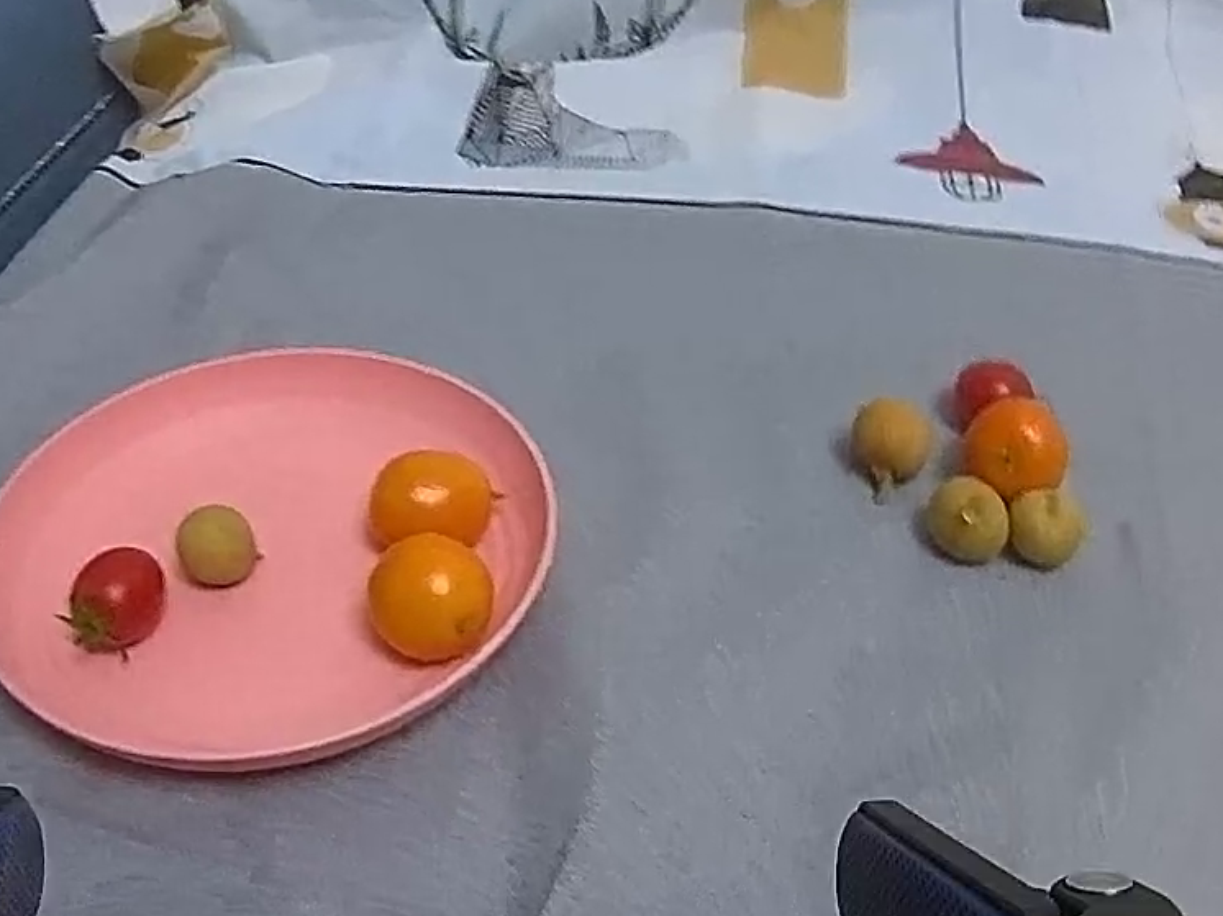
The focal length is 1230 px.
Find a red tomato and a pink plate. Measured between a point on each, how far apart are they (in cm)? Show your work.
Red tomato: at (112, 612), depth ~ 37.7 cm
Pink plate: at (268, 672), depth ~ 37.5 cm
Offset across the image ~ 5.3 cm
Depth offset = 37.7 - 37.5 = 0.2 cm
Straight-line distance = sqrt(offset across the image**2 + depth offset**2) = sqrt(5.3**2 + 0.2**2) = 5.3 cm
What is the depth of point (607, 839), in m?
0.32
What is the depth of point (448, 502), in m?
0.40
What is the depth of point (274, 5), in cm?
71.9
